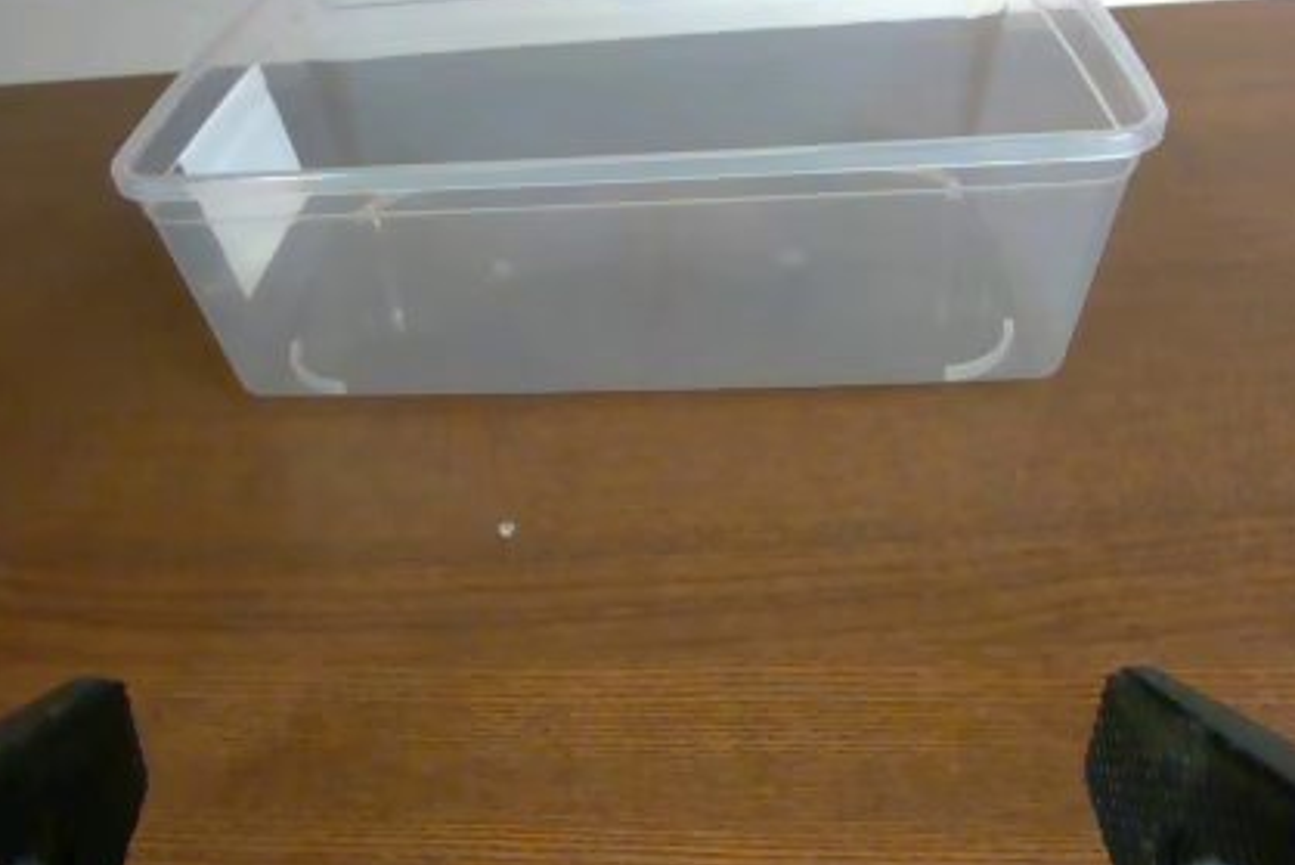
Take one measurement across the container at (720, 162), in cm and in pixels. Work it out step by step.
True size ~ 30.5 cm
Opposite edges: (129, 197), (1153, 143)
Size in pixels = sqrt((1153 - 129)**2 + (197 - 143)**2) = 1025 px
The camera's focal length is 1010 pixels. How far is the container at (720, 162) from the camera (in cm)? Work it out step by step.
Distance from the camera = focal length * true size / size in pixels = 1010 * 30.5 / 1025 = 30.1 cm
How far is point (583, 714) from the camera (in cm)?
26.6
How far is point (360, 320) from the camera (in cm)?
34.8
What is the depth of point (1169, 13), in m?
0.567
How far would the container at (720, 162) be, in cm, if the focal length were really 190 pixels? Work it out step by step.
Distance from the camera = focal length * true size / size in pixels = 190 * 30.5 / 1025 = 5.7 cm
